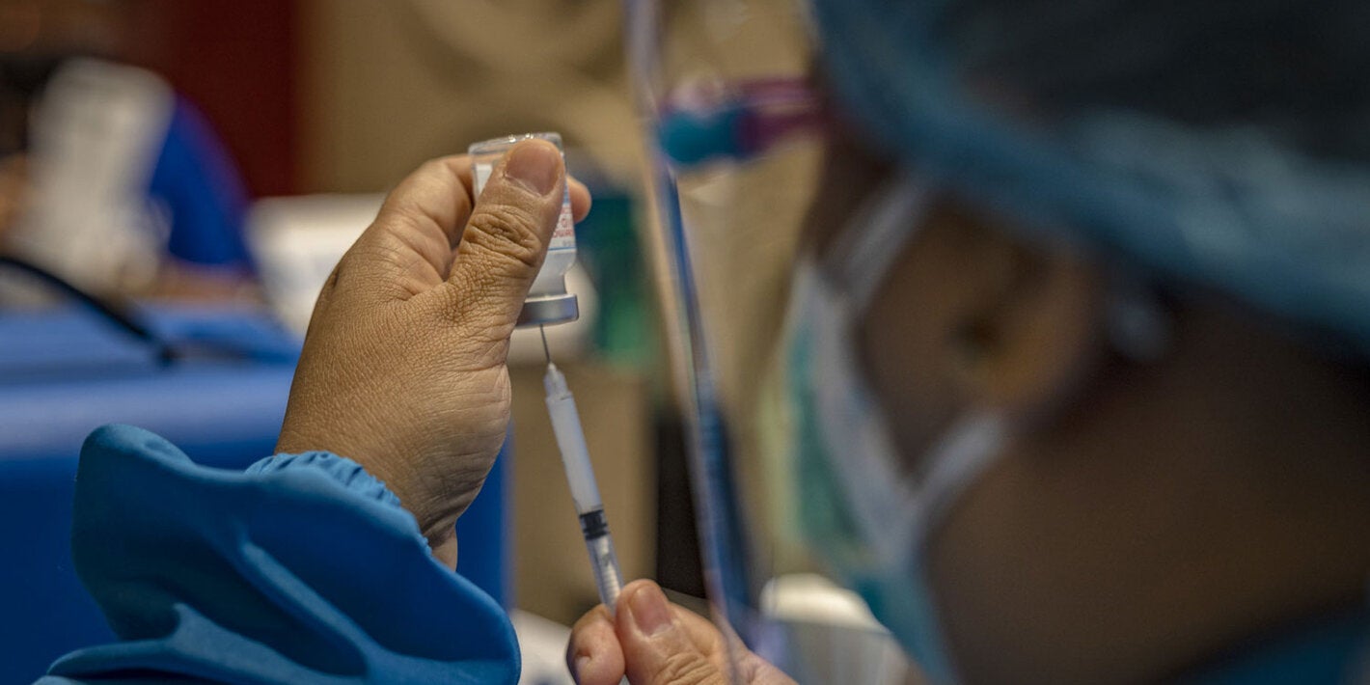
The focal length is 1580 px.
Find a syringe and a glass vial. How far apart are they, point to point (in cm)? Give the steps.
Syringe: at (583, 482), depth ≈ 43.0 cm
Glass vial: at (558, 250), depth ≈ 40.4 cm
Gap in the image plane ≈ 6.2 cm
Depth gap = 43.0 - 40.4 = 2.6 cm
Straight-line distance = √(gap in the image plane² + depth gap²) = √(6.2² + 2.6²) = 6.7 cm
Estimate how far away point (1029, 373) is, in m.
0.30
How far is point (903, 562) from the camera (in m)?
0.33
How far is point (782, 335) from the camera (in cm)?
35.3
